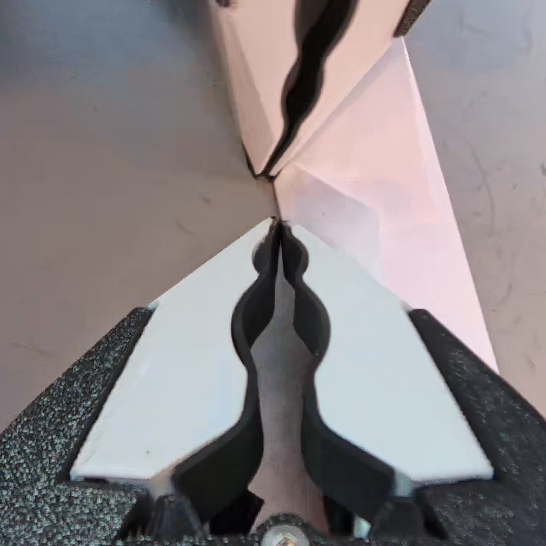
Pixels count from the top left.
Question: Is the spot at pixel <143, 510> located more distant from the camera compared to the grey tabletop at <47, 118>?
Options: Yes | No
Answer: No

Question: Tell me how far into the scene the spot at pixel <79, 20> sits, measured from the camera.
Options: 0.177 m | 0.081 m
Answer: 0.177 m

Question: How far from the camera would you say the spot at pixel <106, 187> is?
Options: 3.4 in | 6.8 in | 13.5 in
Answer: 6.8 in

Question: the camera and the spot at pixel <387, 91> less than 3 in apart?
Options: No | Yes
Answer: No

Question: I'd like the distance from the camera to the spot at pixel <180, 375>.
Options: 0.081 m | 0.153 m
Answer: 0.081 m

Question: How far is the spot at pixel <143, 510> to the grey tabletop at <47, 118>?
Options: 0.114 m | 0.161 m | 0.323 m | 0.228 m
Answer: 0.161 m

